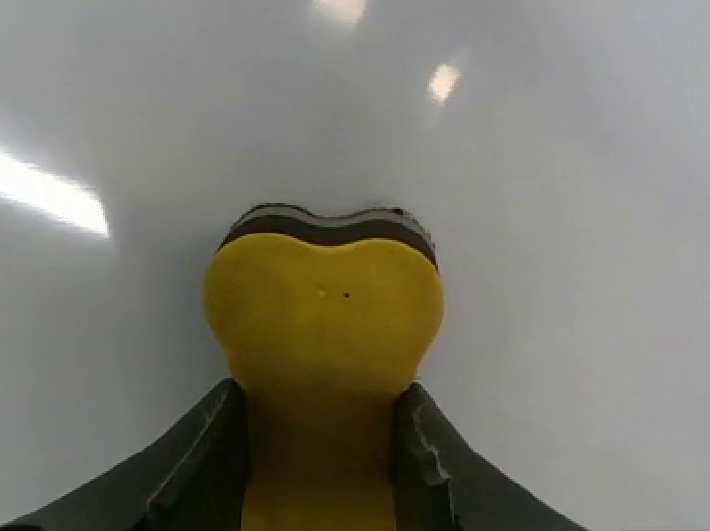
Looking at this photo, would you say the spot at (548, 471) is nearer to the camera than the yellow eraser at (322, 347)?
Nope

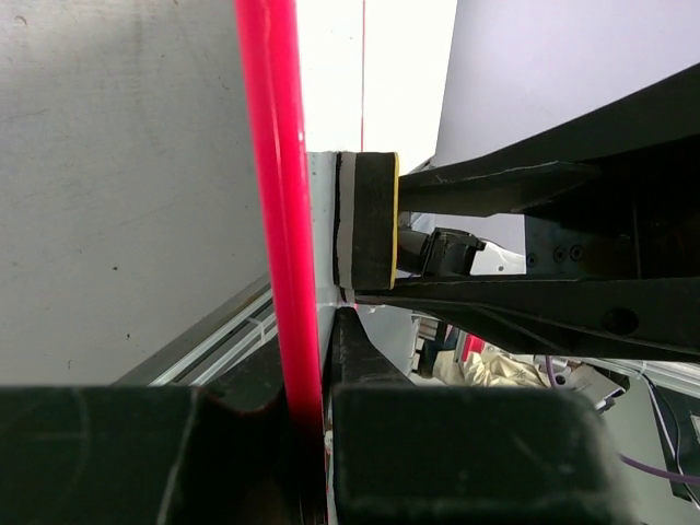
Looking at this photo, would you say the spot at (105, 330) is nearer to the camera than the red bar at (281, 220)?
Nope

